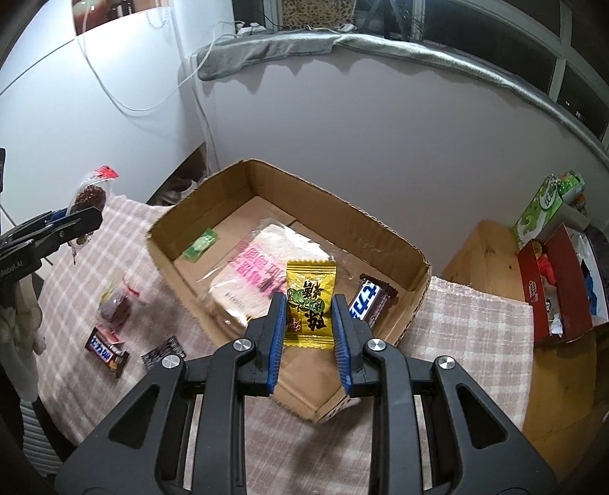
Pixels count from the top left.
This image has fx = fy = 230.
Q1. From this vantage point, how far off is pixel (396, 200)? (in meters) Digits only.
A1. 0.680

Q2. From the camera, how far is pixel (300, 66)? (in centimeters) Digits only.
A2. 45.2

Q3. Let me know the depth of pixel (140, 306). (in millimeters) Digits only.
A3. 235

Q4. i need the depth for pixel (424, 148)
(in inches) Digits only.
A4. 20.3

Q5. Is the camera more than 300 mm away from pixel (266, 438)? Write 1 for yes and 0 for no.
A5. 0

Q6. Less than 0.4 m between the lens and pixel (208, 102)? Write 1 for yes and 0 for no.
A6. 0

